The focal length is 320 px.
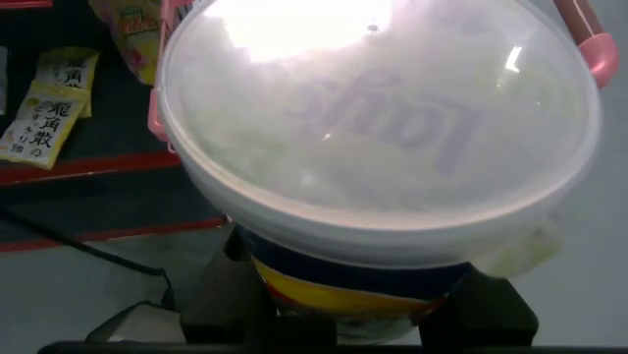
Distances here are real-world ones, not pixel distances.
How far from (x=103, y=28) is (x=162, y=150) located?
0.320 metres

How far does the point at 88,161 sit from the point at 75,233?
1.617 feet

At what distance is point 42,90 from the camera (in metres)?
0.712

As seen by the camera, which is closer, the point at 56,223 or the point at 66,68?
the point at 66,68

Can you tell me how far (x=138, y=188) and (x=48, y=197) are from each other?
285 millimetres

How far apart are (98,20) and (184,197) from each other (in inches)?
21.31

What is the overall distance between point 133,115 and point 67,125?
0.129m

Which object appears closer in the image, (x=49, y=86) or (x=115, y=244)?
(x=49, y=86)

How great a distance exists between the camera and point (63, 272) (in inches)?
41.41

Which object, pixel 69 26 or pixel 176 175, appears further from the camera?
pixel 176 175

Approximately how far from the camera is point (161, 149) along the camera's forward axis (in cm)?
69.2

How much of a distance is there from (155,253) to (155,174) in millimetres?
270

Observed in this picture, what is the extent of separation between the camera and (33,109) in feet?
2.266

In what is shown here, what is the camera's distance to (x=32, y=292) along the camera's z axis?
103.0 cm

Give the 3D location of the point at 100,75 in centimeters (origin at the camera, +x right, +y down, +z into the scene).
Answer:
(-49.6, -24.2, 75.2)

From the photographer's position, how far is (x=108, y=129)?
709 millimetres

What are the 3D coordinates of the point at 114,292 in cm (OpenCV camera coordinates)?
(-63.9, 36.5, 104.1)

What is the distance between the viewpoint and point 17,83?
0.738m

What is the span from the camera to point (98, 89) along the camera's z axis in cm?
74.0

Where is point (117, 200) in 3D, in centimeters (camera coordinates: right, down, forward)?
(-63.5, 6.9, 105.0)

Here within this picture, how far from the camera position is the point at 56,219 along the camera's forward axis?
1.026 m
